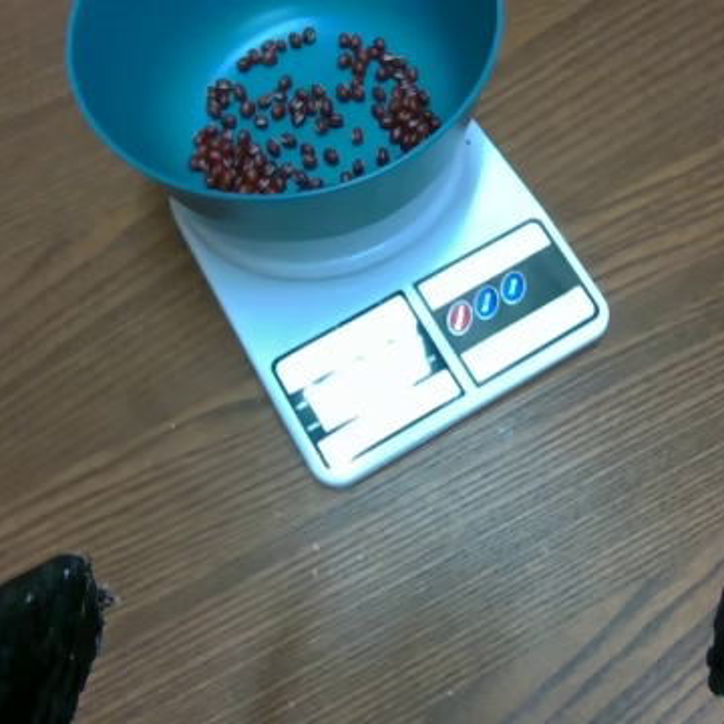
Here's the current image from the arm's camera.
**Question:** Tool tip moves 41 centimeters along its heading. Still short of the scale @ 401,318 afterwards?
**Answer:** Nope.

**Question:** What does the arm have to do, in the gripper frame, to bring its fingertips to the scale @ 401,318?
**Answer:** Left by 0.8 centimeters, down by 3.9 centimeters, forward by 20.2 centimeters.

